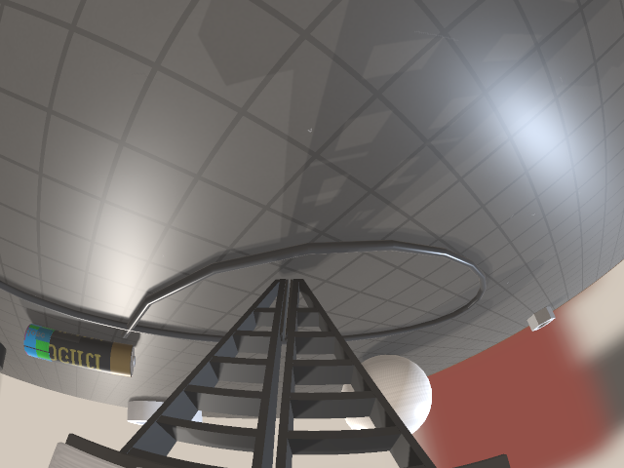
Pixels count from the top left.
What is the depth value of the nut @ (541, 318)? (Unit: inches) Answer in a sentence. The distance between the lens and the nut @ (541, 318) is 9.0 in.
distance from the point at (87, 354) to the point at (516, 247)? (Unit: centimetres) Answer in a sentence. In the real scene, the point at (87, 354) and the point at (516, 247) are separated by 21.9 cm, point to point.
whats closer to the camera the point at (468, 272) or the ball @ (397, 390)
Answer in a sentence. Out of the point at (468, 272) and the ball @ (397, 390), closest to the camera is the point at (468, 272).
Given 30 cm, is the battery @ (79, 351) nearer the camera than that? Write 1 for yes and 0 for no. 1
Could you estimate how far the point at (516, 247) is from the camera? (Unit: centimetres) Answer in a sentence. The estimated depth of the point at (516, 247) from the camera is 12.0 cm.
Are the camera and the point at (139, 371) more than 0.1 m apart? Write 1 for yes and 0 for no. 1
